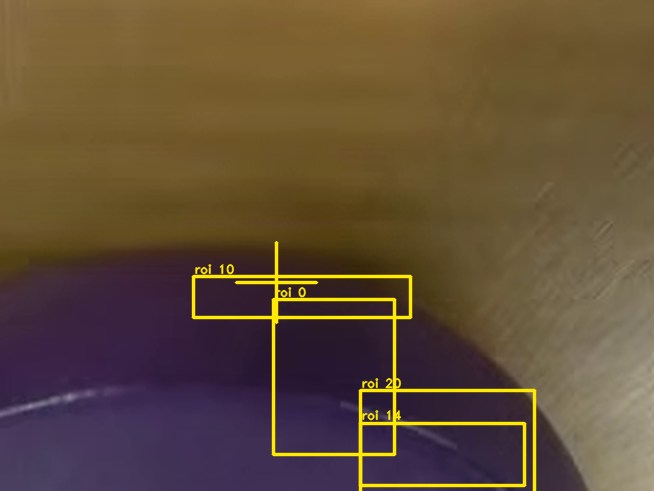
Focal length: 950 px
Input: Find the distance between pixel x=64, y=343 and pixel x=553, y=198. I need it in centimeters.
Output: 4.7 cm.
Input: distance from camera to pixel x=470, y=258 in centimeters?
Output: 9.2 cm.
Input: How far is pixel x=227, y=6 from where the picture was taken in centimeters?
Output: 7.7 cm.
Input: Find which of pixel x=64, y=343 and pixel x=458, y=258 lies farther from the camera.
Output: Pixel x=458, y=258.
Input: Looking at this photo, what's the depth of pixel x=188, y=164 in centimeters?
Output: 8.2 cm.
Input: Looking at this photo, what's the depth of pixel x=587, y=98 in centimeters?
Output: 8.7 cm.
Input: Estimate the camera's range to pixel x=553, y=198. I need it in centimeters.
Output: 9.1 cm.
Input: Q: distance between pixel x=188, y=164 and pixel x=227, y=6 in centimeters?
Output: 1.4 cm.
